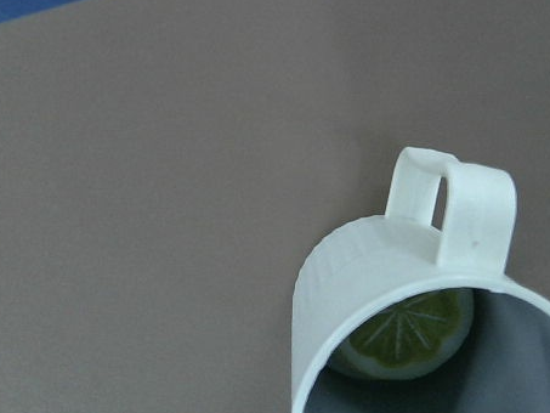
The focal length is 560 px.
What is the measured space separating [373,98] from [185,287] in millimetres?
110

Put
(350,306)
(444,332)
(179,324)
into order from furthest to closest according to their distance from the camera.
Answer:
(179,324), (444,332), (350,306)

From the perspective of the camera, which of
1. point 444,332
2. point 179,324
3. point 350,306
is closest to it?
point 350,306

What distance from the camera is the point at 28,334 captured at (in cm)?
24.3

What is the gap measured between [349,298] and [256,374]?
9.5 cm

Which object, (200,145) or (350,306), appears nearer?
(350,306)

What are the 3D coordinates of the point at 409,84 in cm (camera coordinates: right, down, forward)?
(5.4, -4.9, 22.3)

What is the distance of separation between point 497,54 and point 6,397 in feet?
0.819

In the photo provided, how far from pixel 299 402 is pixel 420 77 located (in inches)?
5.27

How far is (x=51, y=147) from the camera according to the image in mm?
229

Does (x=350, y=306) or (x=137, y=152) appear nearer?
(x=350, y=306)

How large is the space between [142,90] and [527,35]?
0.155 metres

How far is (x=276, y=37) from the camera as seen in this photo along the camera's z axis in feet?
0.724

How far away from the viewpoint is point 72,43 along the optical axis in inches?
8.73

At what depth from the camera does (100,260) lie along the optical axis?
237mm

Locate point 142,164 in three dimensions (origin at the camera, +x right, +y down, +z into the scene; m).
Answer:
(-0.053, -0.017, 0.230)

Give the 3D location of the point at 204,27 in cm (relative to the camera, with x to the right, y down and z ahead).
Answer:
(-2.8, -7.0, 22.0)

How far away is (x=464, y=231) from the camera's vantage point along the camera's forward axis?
149 mm

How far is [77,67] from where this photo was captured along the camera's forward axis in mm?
223

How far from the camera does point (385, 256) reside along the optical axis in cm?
18.0

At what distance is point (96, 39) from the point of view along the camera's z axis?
221mm

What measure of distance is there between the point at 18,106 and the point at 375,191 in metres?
0.147
